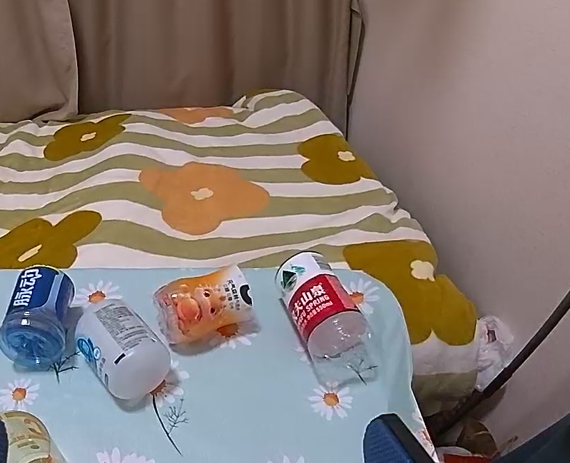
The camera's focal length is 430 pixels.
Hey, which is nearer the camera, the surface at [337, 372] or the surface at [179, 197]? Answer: surface at [337, 372]
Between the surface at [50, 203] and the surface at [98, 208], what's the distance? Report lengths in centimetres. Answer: 17.9
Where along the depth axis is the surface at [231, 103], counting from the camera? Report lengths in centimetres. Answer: 161.2
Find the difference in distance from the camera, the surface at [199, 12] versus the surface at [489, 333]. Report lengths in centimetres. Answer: 51.0
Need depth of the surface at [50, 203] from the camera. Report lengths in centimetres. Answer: 88.6
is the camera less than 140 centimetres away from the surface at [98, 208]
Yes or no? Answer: Yes.
